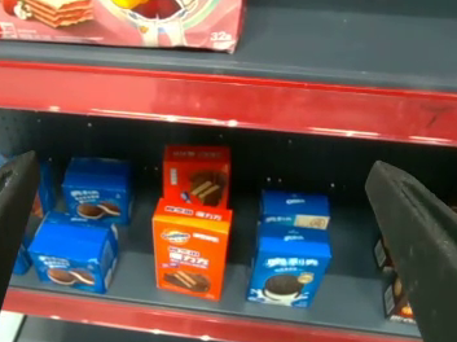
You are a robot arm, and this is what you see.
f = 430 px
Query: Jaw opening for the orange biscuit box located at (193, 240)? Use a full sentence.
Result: The orange biscuit box located at (193, 240) is approximately 10.2 cm in width.
